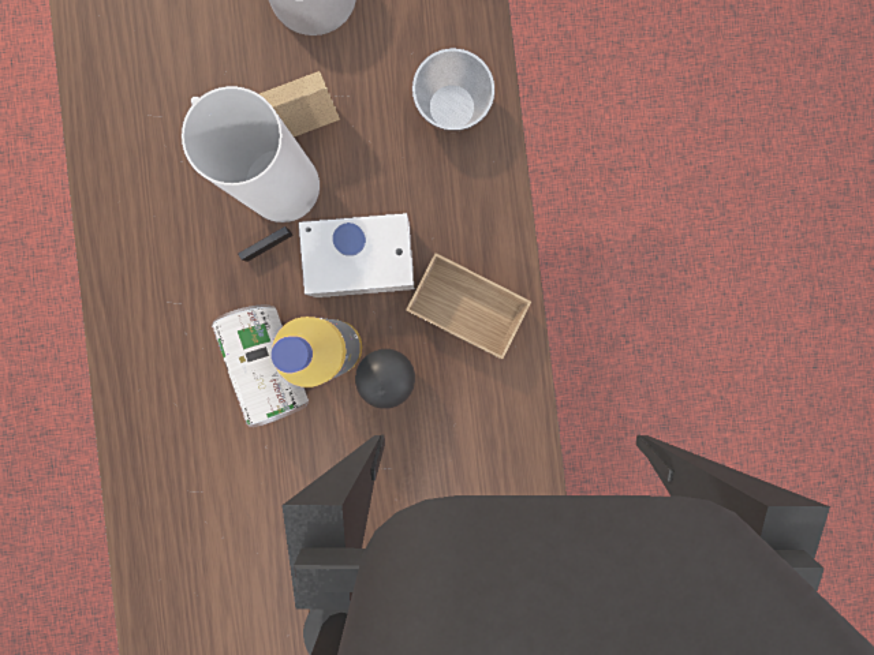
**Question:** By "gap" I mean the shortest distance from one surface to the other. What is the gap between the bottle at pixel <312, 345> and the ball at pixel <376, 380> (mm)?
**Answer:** 7 millimetres

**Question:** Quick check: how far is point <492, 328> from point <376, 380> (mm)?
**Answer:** 155 millimetres

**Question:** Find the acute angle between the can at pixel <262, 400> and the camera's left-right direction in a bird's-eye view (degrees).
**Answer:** 70 deg

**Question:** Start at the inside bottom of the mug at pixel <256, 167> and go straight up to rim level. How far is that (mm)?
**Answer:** 113 millimetres

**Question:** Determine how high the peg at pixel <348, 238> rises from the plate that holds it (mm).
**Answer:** 7 millimetres

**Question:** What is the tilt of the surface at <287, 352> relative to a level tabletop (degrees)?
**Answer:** 0 deg

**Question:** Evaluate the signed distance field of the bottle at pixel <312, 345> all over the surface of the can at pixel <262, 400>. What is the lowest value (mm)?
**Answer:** 8 millimetres

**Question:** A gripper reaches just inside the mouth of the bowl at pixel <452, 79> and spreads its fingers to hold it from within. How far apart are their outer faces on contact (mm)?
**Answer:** 86 millimetres

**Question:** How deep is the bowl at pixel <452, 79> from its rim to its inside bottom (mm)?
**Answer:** 34 millimetres

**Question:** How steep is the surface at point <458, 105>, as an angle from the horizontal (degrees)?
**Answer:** 0 deg

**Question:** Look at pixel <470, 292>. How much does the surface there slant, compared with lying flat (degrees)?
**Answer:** 0 deg

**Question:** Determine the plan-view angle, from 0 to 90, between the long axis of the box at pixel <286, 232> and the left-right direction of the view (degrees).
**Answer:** 30 deg

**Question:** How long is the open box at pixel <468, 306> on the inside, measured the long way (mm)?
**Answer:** 115 millimetres

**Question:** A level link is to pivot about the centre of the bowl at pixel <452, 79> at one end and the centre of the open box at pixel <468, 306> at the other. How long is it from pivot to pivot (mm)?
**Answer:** 244 millimetres

